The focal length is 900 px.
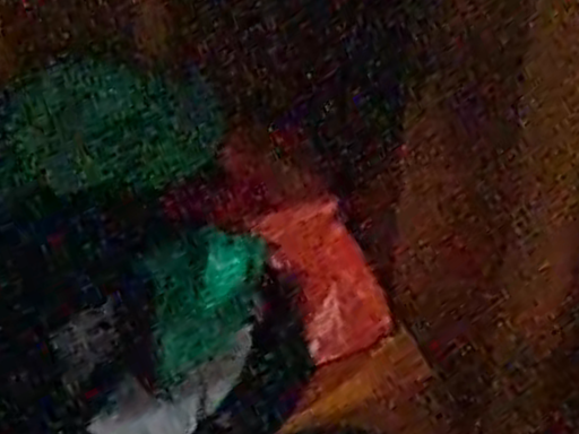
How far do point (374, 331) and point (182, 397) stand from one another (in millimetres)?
175

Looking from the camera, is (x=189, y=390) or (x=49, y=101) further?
(x=49, y=101)

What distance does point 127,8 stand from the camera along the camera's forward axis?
669 mm

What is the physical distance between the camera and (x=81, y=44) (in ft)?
2.246

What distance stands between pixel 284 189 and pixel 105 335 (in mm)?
179

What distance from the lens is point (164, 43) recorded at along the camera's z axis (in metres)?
0.672

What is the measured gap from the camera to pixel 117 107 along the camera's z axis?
69.4cm

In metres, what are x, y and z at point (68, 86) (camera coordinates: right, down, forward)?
(-0.168, -0.099, 0.694)

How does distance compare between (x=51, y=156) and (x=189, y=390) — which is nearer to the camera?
(x=189, y=390)

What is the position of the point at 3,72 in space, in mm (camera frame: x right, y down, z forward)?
(-215, -109, 690)

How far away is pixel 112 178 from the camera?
0.706m

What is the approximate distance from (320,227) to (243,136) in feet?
0.292

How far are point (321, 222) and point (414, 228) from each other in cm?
7.0

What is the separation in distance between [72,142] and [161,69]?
0.297 ft

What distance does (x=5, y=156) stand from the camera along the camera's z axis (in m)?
0.702

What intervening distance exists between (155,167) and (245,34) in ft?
0.428

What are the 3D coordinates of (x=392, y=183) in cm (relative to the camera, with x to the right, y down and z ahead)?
(7.4, -2.4, 64.4)

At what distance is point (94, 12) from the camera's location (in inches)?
26.51

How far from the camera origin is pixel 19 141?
0.700 metres

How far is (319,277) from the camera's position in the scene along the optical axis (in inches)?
26.40

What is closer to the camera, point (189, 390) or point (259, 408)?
point (189, 390)
